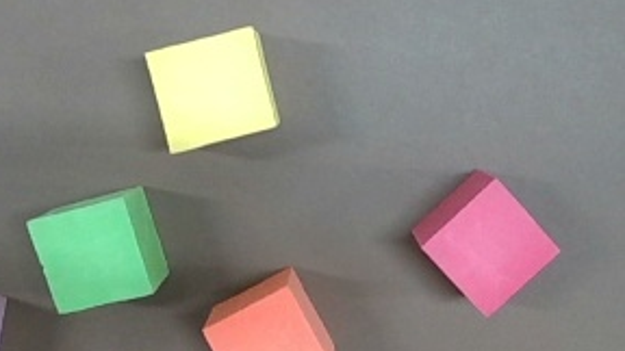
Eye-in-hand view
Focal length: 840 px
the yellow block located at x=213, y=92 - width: 7 cm
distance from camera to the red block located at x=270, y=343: 50 cm
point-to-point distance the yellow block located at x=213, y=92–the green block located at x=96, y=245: 11 cm
